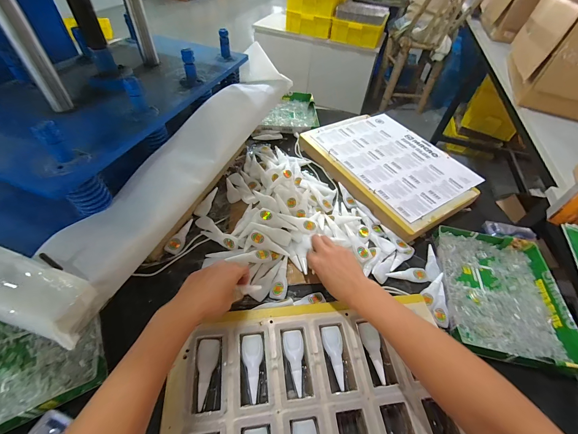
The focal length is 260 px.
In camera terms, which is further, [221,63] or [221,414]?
[221,63]

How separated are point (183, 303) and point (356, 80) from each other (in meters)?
2.429

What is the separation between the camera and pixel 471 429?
26.5 centimetres

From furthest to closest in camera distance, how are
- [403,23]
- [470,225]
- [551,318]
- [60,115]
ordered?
[403,23] → [470,225] → [551,318] → [60,115]

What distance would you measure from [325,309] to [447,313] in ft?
0.757

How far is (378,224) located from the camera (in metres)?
0.593

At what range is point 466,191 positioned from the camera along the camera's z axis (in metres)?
0.644

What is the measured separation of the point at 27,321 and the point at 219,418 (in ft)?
0.811

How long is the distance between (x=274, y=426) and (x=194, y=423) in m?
0.101

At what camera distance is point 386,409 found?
1.157 feet

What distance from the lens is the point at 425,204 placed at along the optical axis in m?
0.609

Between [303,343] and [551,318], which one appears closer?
[303,343]

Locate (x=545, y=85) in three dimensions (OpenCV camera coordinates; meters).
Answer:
(0.967, -0.496, 0.998)

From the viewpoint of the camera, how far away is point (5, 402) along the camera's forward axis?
0.346 m

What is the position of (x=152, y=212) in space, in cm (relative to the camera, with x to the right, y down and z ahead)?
(-19.4, -0.6, 37.8)

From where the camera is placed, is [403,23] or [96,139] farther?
[403,23]

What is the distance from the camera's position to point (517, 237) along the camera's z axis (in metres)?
0.580

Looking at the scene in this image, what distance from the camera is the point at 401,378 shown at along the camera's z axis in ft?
1.238

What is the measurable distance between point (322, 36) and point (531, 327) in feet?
7.614

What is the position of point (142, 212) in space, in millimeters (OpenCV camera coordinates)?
(-207, -7, 375)

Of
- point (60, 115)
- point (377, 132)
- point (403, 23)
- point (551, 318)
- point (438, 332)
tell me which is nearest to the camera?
point (438, 332)

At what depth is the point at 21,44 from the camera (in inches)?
13.25

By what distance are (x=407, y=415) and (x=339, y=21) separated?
2.388 m
